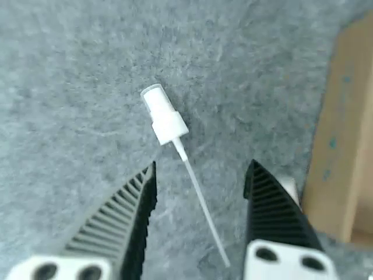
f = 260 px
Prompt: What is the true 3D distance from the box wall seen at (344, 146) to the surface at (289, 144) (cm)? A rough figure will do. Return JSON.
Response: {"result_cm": 4}

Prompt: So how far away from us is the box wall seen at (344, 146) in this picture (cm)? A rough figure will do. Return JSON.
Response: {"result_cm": 19}

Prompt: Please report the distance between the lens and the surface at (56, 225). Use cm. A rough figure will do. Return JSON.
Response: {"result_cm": 20}

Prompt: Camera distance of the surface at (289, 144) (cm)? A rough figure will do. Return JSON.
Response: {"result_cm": 23}

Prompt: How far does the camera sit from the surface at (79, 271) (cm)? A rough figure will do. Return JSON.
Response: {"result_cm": 7}

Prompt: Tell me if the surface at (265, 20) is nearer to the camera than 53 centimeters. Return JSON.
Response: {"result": true}

